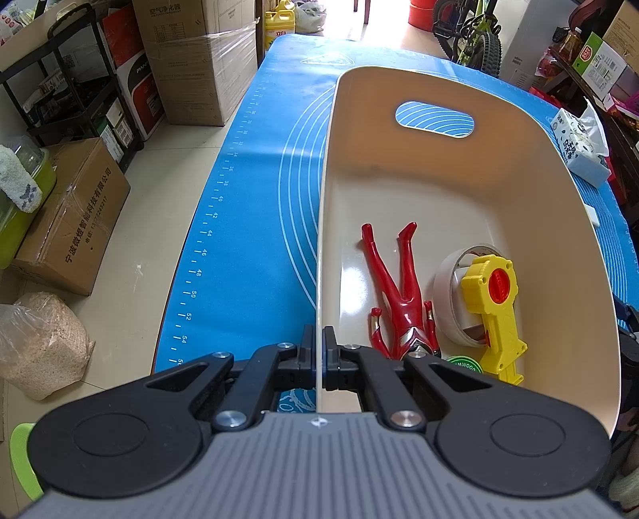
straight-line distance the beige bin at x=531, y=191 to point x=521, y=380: 6.8in
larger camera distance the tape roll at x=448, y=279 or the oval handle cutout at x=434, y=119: the oval handle cutout
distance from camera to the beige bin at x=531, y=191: 8.9in
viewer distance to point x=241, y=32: 31.0in
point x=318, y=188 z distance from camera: 11.4in
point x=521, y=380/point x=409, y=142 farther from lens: point x=409, y=142
